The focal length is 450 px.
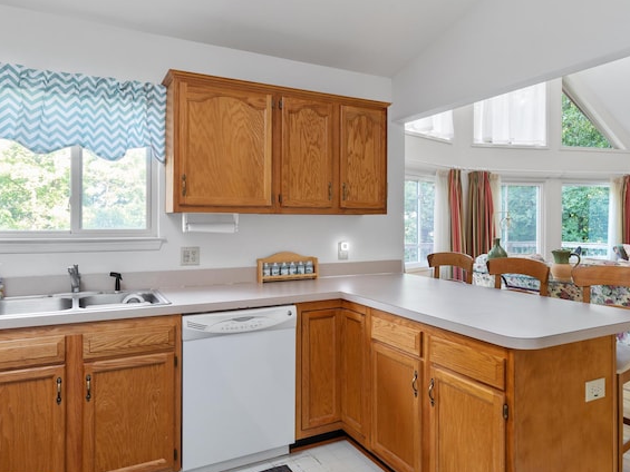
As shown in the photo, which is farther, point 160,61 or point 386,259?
point 386,259

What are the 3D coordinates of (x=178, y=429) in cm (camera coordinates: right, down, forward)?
(-66, 94, 224)

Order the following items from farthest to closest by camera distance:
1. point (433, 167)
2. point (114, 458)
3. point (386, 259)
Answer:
1. point (433, 167)
2. point (386, 259)
3. point (114, 458)

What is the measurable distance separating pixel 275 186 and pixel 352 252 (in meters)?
0.92

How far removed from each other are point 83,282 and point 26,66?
1187 millimetres

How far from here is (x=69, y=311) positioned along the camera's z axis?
2.03 meters

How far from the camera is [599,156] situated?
316 inches

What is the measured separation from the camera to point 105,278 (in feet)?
8.56

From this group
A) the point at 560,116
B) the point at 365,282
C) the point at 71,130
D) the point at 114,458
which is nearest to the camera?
the point at 114,458

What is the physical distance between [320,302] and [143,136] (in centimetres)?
141

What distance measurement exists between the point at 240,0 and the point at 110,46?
788 mm

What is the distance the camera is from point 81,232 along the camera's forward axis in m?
2.60

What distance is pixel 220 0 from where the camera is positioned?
253 cm

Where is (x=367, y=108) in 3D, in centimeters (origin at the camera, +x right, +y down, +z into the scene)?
(36, -87, 308)

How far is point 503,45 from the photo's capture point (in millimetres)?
2573

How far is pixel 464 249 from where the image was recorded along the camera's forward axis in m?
6.69

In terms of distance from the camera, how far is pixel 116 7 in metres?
2.49

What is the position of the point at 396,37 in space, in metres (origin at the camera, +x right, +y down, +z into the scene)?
(0.55, -1.33, 3.02)

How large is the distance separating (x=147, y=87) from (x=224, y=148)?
593 millimetres

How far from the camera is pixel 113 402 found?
2.11m

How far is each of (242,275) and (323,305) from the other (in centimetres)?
66

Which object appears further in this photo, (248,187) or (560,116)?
(560,116)

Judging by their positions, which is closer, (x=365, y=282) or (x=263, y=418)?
(x=263, y=418)
